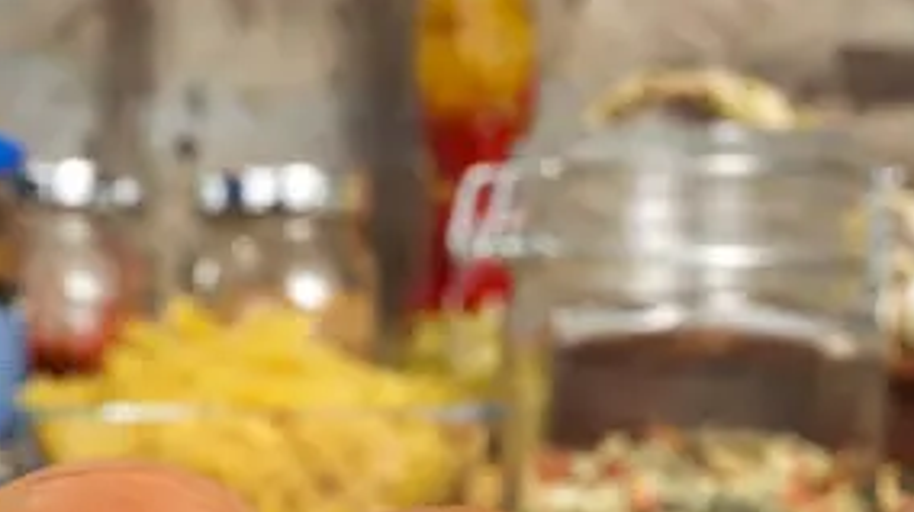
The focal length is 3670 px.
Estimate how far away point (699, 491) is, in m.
0.972
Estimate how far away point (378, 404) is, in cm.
101.7
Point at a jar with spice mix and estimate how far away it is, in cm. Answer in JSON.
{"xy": [690, 349], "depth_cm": 99.6}
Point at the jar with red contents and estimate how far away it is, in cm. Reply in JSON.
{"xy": [82, 262], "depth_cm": 111.9}
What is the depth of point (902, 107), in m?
1.192
